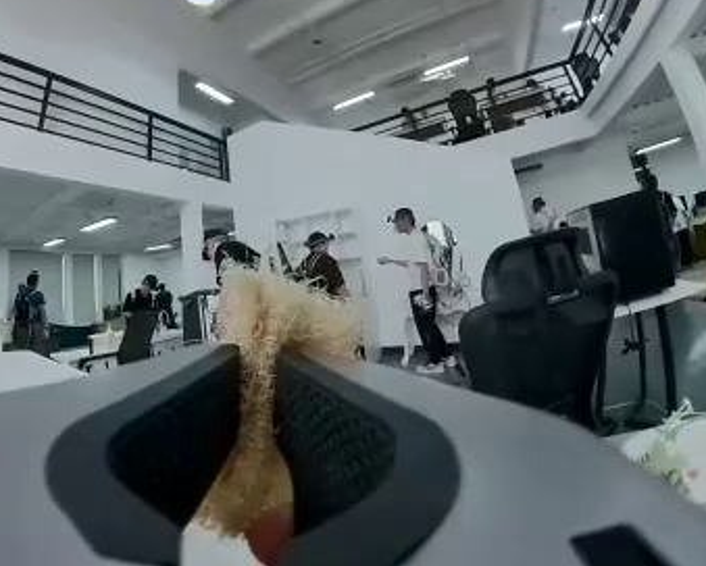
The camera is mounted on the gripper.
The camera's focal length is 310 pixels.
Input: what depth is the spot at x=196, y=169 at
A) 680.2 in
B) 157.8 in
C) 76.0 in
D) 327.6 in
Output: B) 157.8 in
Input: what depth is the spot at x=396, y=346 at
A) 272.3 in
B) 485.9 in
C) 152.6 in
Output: C) 152.6 in
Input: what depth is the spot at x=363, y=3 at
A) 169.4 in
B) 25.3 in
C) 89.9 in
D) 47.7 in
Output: A) 169.4 in
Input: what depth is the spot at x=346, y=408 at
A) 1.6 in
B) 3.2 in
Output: B) 3.2 in
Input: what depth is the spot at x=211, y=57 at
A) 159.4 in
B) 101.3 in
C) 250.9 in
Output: A) 159.4 in
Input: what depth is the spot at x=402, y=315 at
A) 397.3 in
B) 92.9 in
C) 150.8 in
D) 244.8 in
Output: C) 150.8 in
